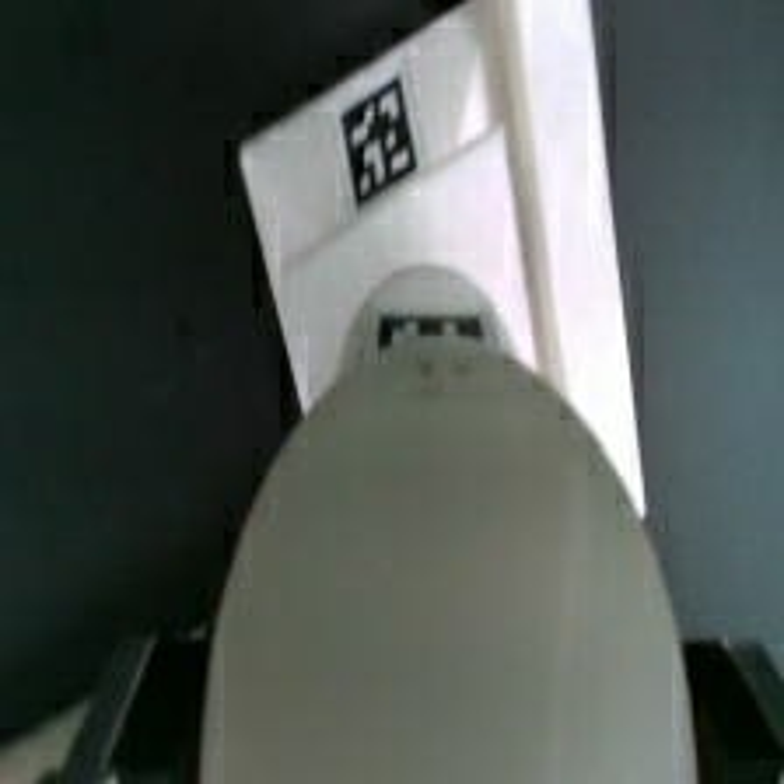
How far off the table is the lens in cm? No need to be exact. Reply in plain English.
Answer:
The lens's height over the table is 19 cm.
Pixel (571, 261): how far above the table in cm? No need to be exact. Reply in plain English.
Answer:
Pixel (571, 261) is 3 cm above the table.
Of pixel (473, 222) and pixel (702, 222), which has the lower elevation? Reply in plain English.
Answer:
Of pixel (473, 222) and pixel (702, 222), pixel (702, 222) is lower.
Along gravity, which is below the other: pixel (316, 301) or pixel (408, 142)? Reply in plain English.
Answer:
The one that's lower is pixel (408, 142).
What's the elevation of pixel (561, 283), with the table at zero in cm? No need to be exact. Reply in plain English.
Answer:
Relative to the table, the height of pixel (561, 283) is 3 cm.
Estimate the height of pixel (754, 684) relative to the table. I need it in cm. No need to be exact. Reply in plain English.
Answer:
Pixel (754, 684) is 13 cm above the table.
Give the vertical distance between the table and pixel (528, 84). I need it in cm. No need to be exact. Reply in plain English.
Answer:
Relative to the table, the height of pixel (528, 84) is 3 cm.
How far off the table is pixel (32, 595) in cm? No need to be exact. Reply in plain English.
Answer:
Pixel (32, 595) is 0 cm above the table.
